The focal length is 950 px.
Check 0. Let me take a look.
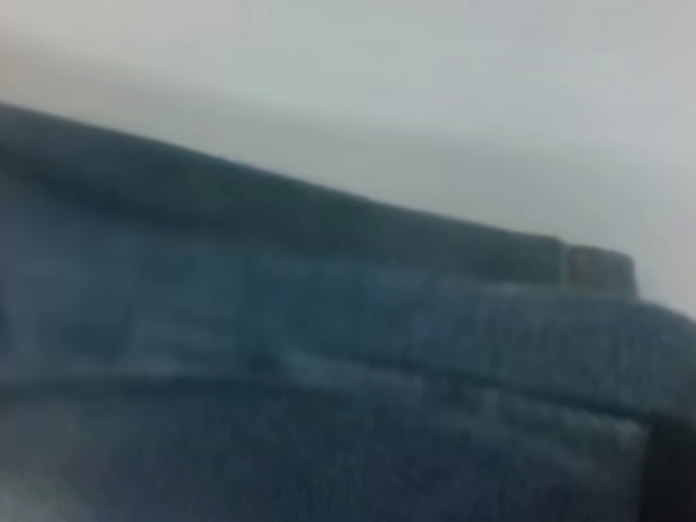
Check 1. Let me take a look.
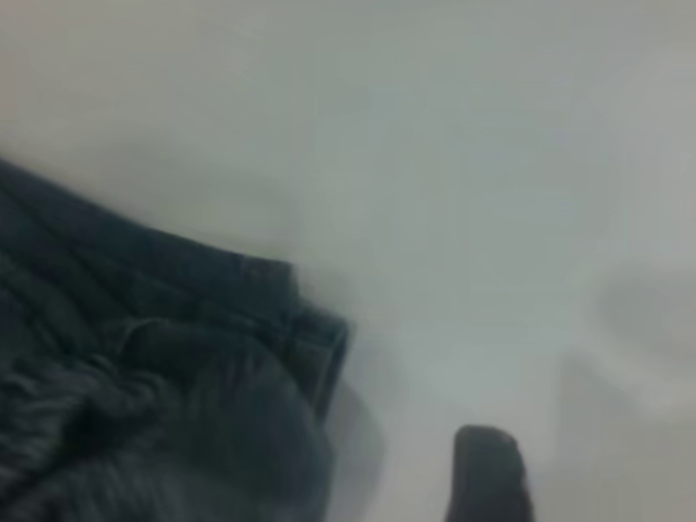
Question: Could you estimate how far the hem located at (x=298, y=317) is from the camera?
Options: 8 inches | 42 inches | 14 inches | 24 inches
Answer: 14 inches

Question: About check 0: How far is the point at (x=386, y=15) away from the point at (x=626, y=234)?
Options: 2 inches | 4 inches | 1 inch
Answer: 4 inches

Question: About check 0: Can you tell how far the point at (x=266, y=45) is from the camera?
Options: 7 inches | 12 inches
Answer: 12 inches

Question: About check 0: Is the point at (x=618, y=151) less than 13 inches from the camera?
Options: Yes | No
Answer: Yes

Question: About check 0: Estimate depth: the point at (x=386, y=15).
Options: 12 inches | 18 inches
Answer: 12 inches

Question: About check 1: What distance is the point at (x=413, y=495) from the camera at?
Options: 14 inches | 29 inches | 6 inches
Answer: 14 inches

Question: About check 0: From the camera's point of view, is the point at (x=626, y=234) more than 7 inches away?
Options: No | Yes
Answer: Yes

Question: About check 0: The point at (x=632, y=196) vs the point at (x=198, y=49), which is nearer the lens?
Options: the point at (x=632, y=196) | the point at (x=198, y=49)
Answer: the point at (x=632, y=196)

